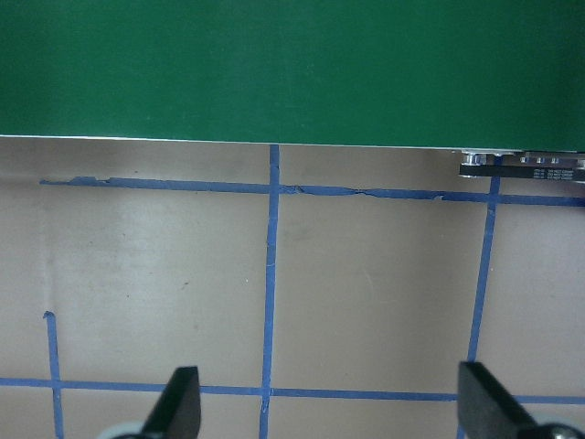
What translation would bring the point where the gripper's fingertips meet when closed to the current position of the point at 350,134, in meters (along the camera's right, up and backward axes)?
(0.038, 0.132, -0.213)

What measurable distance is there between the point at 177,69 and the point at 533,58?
1.006ft

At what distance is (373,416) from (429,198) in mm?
268

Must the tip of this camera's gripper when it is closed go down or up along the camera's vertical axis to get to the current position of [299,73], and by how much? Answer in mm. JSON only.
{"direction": "up", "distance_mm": 183}

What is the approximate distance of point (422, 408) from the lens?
0.506 m

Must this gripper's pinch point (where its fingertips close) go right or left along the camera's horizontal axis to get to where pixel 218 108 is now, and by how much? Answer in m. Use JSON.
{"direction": "left", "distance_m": 0.078}

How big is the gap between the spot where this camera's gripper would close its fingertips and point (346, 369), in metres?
0.359

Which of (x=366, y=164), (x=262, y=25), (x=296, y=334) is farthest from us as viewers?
(x=296, y=334)

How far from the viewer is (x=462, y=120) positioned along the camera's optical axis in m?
0.373

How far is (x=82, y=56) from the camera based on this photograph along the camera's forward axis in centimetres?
36.1

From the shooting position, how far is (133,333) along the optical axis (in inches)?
19.04

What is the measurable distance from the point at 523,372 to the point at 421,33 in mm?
400

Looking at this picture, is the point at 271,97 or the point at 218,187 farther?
the point at 218,187

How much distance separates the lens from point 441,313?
485 mm

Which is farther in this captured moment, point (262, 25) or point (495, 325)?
point (495, 325)

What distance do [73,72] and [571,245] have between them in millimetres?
533

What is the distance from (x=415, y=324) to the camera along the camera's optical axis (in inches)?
19.16

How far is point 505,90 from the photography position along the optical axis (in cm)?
37.0

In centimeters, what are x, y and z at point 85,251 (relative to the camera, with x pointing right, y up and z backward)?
(-22.9, -3.5, -46.5)

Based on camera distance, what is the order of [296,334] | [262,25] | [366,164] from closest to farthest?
[262,25] → [366,164] → [296,334]

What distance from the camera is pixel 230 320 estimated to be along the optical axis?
0.483 meters

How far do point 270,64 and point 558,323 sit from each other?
431 mm

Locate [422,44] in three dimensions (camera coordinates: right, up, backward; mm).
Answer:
(110, 150, -363)

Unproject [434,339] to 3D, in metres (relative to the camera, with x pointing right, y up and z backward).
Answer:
(0.162, -0.139, -0.490)

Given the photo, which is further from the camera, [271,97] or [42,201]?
[42,201]

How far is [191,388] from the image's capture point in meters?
0.134

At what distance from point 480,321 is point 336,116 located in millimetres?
296
